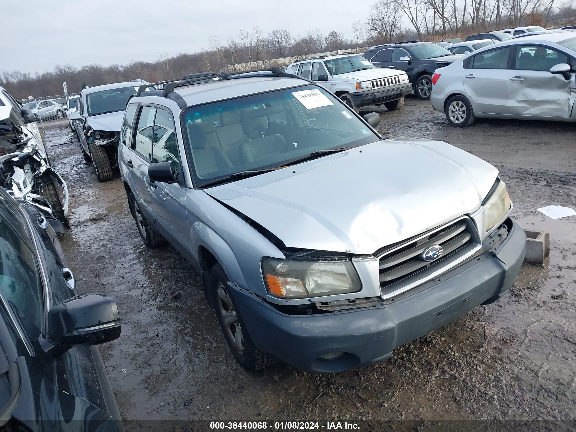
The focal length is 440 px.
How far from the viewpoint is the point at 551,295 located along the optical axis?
3342 mm

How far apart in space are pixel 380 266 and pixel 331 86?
10.7 metres

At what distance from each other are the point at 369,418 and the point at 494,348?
101 centimetres

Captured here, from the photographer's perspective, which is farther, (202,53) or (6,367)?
(202,53)

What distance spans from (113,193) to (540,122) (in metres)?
8.51

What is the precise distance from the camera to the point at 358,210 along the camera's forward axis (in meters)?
2.45

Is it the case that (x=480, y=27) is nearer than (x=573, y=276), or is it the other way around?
(x=573, y=276)

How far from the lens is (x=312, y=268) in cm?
229

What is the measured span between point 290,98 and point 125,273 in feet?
9.22

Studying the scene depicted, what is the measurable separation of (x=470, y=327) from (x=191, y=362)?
2.05 m

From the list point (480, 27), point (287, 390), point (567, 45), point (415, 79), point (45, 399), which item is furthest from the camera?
point (480, 27)

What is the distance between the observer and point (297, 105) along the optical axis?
153 inches

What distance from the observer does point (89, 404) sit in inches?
64.6

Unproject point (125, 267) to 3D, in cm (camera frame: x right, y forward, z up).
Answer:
(-195, 525, -61)

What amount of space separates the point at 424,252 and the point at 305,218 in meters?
0.69

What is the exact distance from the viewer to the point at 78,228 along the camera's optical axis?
6.97 meters

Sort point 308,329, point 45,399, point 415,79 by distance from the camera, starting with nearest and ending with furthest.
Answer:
1. point 45,399
2. point 308,329
3. point 415,79

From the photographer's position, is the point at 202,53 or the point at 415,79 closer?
the point at 415,79

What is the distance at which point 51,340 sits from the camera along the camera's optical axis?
1671 mm

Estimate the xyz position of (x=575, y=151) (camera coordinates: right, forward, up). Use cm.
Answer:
(441, 673, 98)

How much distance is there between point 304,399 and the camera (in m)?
2.72

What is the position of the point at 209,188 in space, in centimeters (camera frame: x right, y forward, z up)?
(-56, 311, 19)

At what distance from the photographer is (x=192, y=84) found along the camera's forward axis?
4.32m
